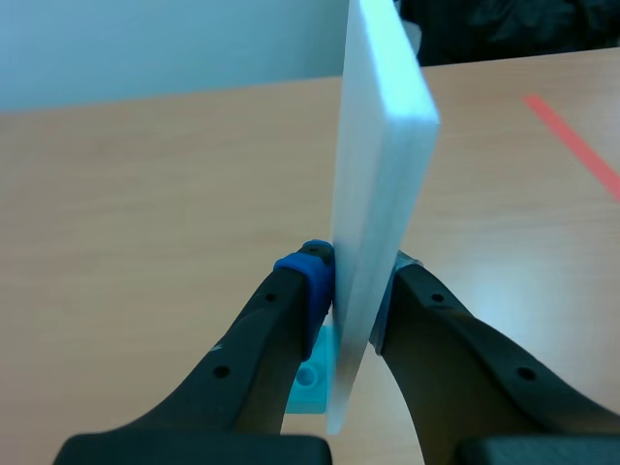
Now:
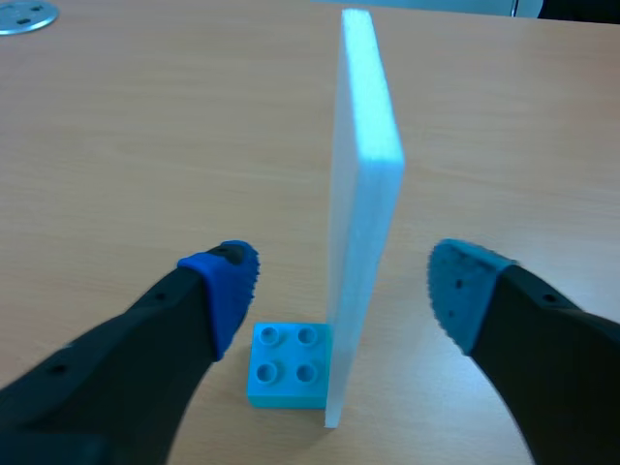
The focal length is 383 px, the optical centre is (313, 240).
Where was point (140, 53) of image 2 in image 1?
[55, 156]
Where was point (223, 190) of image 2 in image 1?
[136, 276]
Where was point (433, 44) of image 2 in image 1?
[315, 103]
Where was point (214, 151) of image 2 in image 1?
[127, 241]
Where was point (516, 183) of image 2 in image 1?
hidden
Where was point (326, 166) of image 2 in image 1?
[224, 237]
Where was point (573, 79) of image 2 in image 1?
hidden
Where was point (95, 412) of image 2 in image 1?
on the gripper
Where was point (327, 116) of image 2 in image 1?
[224, 190]
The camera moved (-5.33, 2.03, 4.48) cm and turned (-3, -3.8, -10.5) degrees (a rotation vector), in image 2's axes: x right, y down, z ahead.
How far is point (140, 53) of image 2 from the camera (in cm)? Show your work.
Match in image 1: (55, 156)
Lens distortion: small
Corrected for the turn = (55, 156) rotated by (3, 3.8, 10.5) degrees = (107, 96)
Parallax in y = 96 − 53 = 43 px
Pixels from centre = 96 − 240 = -144 px
Depth = (focal length × move down − pixels from centre × move ahead) ÷ parallax = (383 × 2.03 − (-144) × 4.48) ÷ 43 = (777.49 − (-645.12)) ÷ 43 = 1422.61 ÷ 43 = 33.1 cm
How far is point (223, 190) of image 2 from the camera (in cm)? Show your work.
Match in image 1: (136, 276)
Lens distortion: small
Corrected for the turn = (136, 276) rotated by (3, 3.8, 10.5) degrees = (164, 226)
Parallax in x = 164 − 223 = -59 px
Pixels from centre = 164 − 313 = -149 px
Depth = (focal length × move right − pixels from centre × move ahead) ÷ parallax = (383 × (-5.33) − (-149) × 4.48) ÷ (-59) = (-2041.39 − (-667.52)) ÷ (-59) = -1373.87 ÷ (-59) = 23.3 cm
